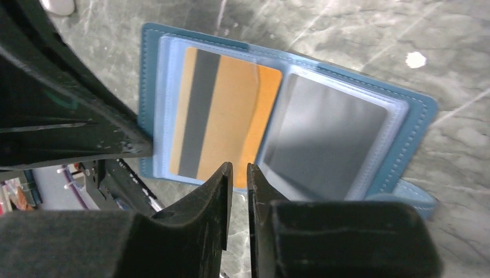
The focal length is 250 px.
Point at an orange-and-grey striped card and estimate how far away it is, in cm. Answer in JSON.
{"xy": [229, 86], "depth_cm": 14.5}
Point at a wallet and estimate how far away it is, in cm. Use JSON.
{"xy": [245, 103], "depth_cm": 14.9}
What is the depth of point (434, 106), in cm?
10.9
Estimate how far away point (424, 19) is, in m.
0.105
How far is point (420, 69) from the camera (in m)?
0.109
